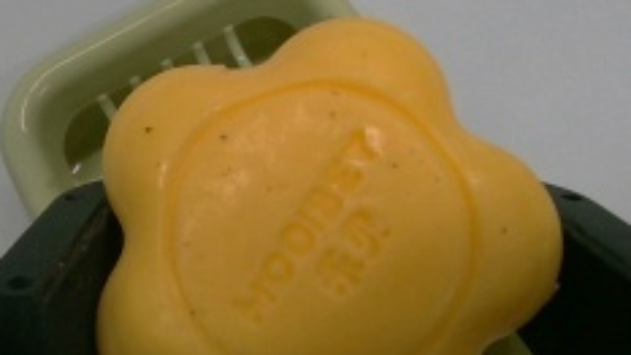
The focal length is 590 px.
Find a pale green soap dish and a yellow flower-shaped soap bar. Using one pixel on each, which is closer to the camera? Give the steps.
Pale green soap dish: at (228, 14), depth: about 14.3 cm
Yellow flower-shaped soap bar: at (342, 231), depth: about 6.7 cm
Depths: 6.7 < 14.3
Answer: yellow flower-shaped soap bar
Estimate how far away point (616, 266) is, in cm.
7.1
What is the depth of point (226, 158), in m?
0.070
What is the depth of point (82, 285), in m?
0.075
